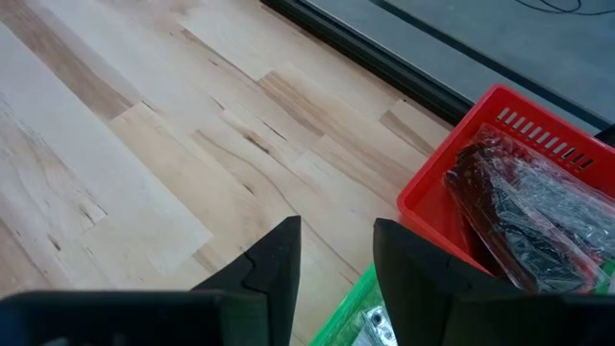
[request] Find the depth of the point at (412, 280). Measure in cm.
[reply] Roughly 7.4 cm.
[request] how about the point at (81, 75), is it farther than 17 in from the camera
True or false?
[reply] False.
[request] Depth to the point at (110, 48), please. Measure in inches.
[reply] Roughly 12.7 in.
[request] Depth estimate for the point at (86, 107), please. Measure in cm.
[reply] Roughly 28.4 cm.
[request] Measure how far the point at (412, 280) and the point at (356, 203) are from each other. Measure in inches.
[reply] Roughly 7.2 in.
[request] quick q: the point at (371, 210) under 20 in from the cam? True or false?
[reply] True.
